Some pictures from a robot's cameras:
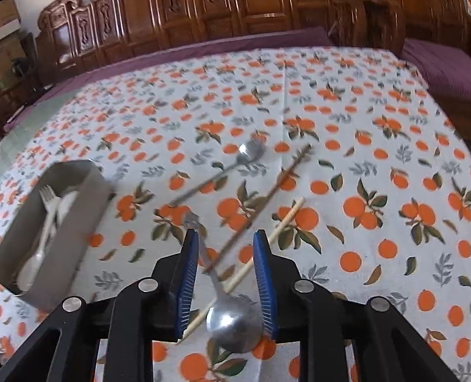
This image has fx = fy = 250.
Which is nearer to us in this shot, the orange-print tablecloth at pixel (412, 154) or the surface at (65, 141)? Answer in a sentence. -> Between the orange-print tablecloth at pixel (412, 154) and the surface at (65, 141), the one more in the foreground is the orange-print tablecloth at pixel (412, 154).
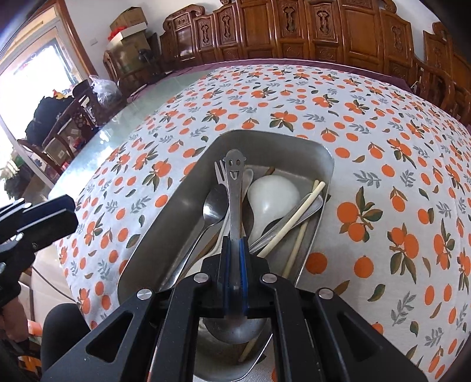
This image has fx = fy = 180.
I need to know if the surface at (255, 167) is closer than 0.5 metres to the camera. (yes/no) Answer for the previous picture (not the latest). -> Yes.
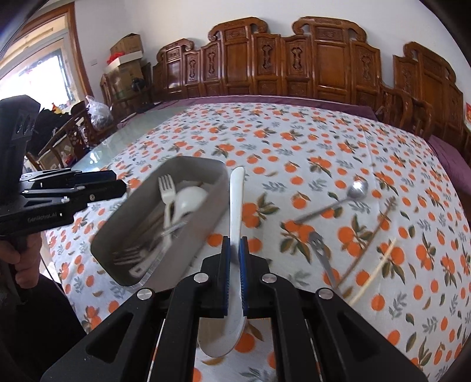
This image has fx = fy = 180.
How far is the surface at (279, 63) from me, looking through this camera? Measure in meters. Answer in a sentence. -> The estimated depth of the surface at (279, 63) from the camera is 0.984 metres.
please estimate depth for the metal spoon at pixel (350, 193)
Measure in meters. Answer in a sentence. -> The range from the camera to the metal spoon at pixel (350, 193) is 0.241 metres.
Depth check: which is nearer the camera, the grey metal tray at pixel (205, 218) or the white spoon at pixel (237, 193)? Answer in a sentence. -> Of the two, the grey metal tray at pixel (205, 218) and the white spoon at pixel (237, 193), the one nearest the camera is the white spoon.
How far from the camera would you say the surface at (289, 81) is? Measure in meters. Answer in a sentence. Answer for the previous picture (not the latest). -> From the lens, the surface at (289, 81) is about 0.369 metres away.
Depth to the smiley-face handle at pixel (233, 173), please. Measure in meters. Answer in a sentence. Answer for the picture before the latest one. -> The smiley-face handle at pixel (233, 173) lies at roughly 0.155 metres from the camera.
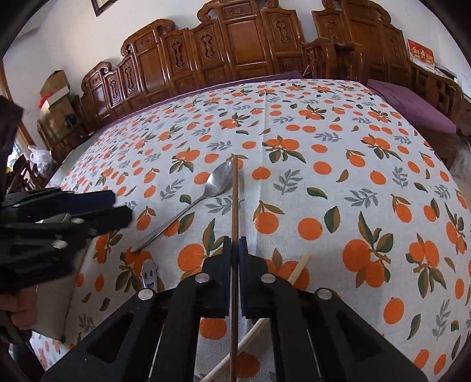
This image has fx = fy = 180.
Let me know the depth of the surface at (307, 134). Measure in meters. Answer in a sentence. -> In camera coordinates, the surface at (307, 134) has a depth of 0.226 metres.
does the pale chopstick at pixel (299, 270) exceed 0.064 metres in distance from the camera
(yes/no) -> Yes.
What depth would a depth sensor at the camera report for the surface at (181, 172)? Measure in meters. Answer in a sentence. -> Looking through the camera, the surface at (181, 172) is about 0.233 metres away.
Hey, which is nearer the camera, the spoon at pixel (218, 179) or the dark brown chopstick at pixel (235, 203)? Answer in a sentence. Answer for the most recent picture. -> From the camera's viewpoint, the closer of the spoon at pixel (218, 179) and the dark brown chopstick at pixel (235, 203) is the dark brown chopstick.
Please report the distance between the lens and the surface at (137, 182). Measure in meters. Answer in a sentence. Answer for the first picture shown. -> Relative to the camera, the surface at (137, 182) sits at a depth of 0.336 metres.
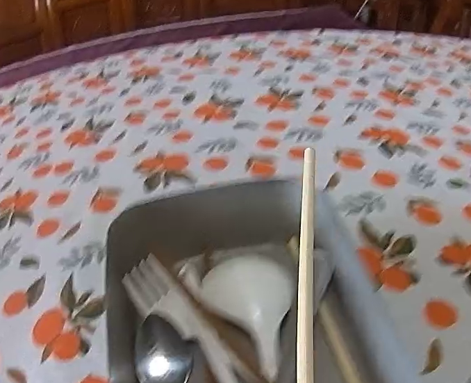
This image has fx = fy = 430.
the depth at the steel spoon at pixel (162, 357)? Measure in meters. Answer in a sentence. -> The steel spoon at pixel (162, 357) is at a depth of 0.201 metres.
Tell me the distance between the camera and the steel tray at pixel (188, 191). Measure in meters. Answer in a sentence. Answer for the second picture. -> The steel tray at pixel (188, 191) has a depth from the camera of 0.170 metres.
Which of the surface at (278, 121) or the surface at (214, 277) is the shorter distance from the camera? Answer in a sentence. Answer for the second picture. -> Of the surface at (214, 277) and the surface at (278, 121), the one nearer the lens is the surface at (214, 277).
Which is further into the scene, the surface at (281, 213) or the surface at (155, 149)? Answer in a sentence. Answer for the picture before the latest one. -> Checking the surface at (281, 213) against the surface at (155, 149), the farther from the camera turns out to be the surface at (155, 149).
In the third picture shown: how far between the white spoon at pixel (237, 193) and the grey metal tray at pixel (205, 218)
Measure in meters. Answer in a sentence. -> As the crow flies, the white spoon at pixel (237, 193) to the grey metal tray at pixel (205, 218) is 0.081 metres.
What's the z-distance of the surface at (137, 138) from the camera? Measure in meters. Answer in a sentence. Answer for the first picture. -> The camera is separated from the surface at (137, 138) by 0.414 metres.
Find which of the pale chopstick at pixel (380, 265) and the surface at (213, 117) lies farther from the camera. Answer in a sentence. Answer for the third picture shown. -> Of the pale chopstick at pixel (380, 265) and the surface at (213, 117), the one sitting further away is the surface at (213, 117).
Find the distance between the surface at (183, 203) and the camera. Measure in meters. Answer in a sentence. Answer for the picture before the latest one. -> Seen from the camera, the surface at (183, 203) lies at a depth of 0.194 metres.
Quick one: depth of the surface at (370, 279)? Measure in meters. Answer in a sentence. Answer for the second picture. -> Seen from the camera, the surface at (370, 279) lies at a depth of 0.118 metres.
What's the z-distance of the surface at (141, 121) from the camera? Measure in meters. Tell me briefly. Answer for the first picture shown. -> The surface at (141, 121) sits 0.453 metres from the camera.
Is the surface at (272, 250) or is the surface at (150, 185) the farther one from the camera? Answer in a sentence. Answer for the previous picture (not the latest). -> For the surface at (272, 250) versus the surface at (150, 185), the deeper object is the surface at (150, 185).
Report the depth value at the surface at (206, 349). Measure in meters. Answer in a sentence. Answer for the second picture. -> The distance between the lens and the surface at (206, 349) is 0.117 metres.
